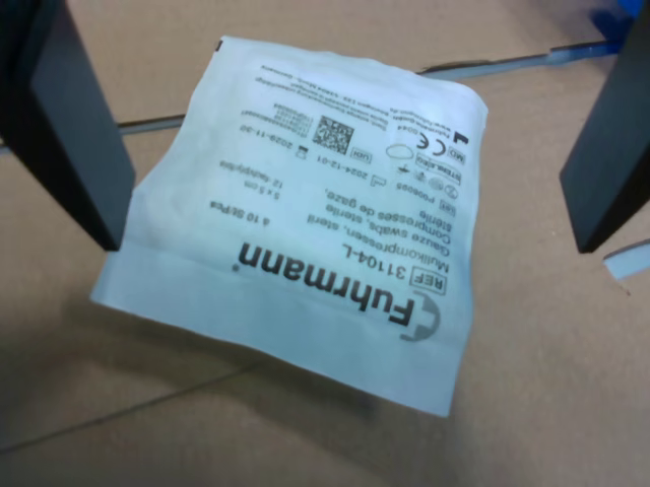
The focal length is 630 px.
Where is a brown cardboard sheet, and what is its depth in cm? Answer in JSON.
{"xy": [569, 335], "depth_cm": 15.9}
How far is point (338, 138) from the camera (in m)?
0.141
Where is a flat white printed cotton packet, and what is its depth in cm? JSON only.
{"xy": [305, 233], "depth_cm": 12.5}
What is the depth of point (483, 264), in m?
0.167
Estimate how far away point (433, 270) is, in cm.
12.7
